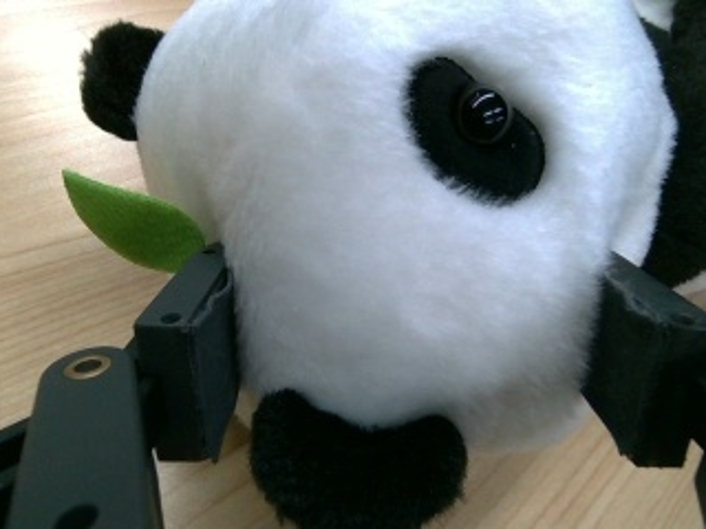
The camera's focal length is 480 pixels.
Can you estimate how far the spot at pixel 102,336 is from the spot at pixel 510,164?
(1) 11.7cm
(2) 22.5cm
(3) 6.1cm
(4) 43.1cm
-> (1)
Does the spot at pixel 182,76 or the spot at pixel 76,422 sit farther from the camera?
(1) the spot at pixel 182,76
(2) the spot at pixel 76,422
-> (1)
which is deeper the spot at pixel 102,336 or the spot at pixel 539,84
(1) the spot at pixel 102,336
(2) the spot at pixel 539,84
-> (1)
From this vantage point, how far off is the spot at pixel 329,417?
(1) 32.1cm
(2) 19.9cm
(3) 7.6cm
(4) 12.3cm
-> (3)
